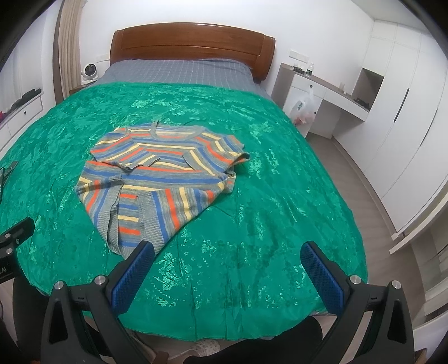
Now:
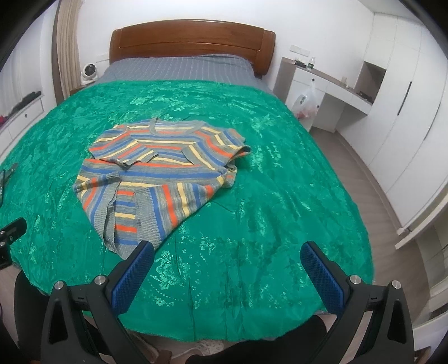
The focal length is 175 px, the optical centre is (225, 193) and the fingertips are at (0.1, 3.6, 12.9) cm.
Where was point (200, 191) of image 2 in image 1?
[201, 196]
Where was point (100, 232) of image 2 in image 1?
[104, 234]
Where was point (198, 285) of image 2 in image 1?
[200, 286]
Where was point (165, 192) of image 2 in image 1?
[167, 196]
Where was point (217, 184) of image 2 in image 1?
[218, 190]
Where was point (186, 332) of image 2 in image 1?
[188, 331]
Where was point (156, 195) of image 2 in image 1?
[159, 198]
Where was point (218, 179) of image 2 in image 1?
[218, 185]
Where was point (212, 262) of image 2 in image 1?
[213, 264]
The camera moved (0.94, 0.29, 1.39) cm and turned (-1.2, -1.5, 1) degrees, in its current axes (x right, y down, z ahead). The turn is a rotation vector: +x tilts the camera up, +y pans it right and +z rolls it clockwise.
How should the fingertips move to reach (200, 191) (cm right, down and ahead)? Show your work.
Same point in image 1: (201, 196)
Lens distortion: small
Without the rotation = (201, 196) rotated by (1.2, 1.5, -1) degrees = (206, 193)
Parallax in x = 206 - 200 = 6 px, too small to triangulate
Estimated depth ≈ 33.6 cm
Right of the camera ≈ -5.0 cm
Down from the camera ≈ -0.4 cm
From the fingertips = (right, down, depth) - fingertips = (-5.0, -0.4, 33.6) - (0.1, 3.6, 12.9) = (-5.1, -4.0, 20.7) cm
Would closing now pinch that exact spot? no
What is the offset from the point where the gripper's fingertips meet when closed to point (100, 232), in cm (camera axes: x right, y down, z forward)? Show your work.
Same point in image 1: (104, 234)
Lens distortion: too large to triangulate
Estimated depth ≈ 23.5 cm
Right of the camera ≈ -21.3 cm
Down from the camera ≈ 6.7 cm
From the fingertips = (right, down, depth) - fingertips = (-21.3, 6.7, 23.5) - (0.1, 3.6, 12.9) = (-21.4, 3.1, 10.6) cm
Would closing now pinch that exact spot? no
